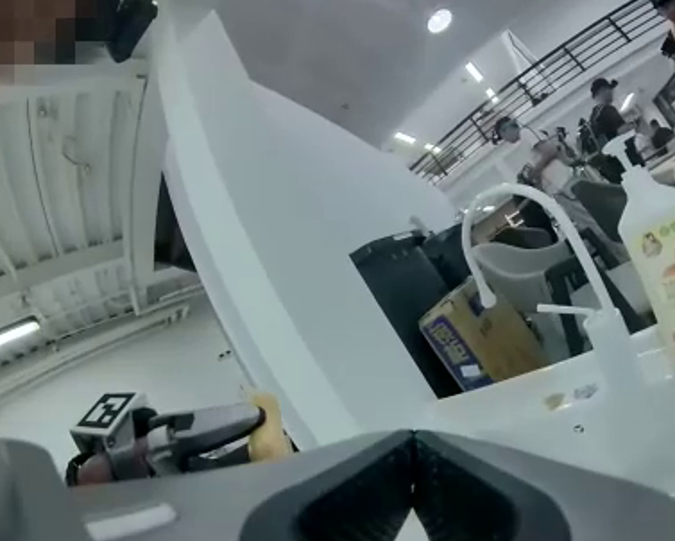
Which of the two, point <520, 366> or point <369, 122>, is further from the camera?
a) point <520, 366>
b) point <369, 122>
-> b
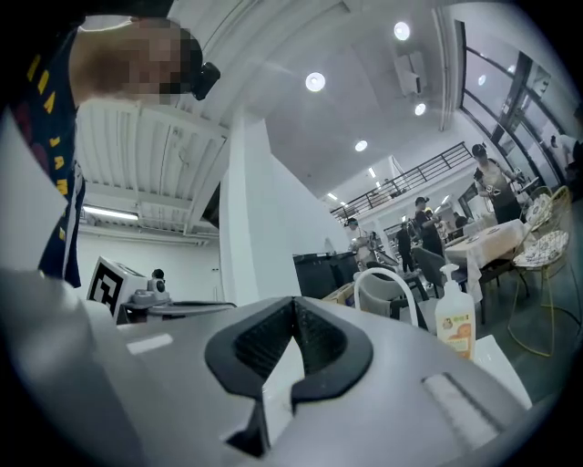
Which of the two, point <350, 114> or point <403, 175>, is further from the camera?
a) point <403, 175>
b) point <350, 114>
-> a
